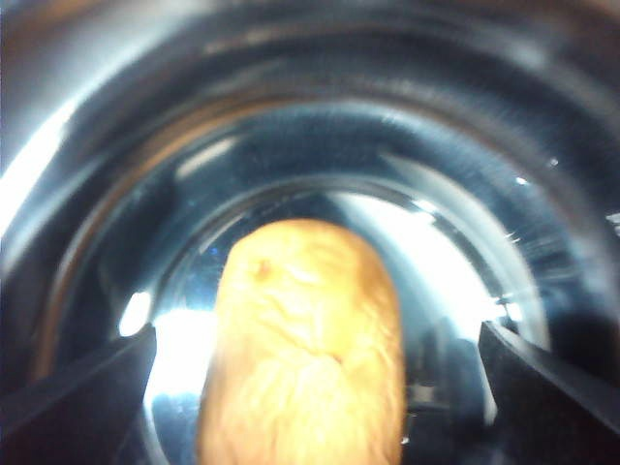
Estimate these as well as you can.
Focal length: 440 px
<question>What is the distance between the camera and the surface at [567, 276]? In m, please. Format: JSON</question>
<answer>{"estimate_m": 0.125}</answer>
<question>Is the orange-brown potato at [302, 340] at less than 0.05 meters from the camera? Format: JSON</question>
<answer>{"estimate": false}</answer>
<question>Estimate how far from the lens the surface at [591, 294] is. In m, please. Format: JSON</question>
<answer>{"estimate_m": 0.121}</answer>
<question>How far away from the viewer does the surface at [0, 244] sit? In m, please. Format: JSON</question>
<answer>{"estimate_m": 0.108}</answer>
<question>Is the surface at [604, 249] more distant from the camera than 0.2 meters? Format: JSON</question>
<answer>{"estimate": false}</answer>
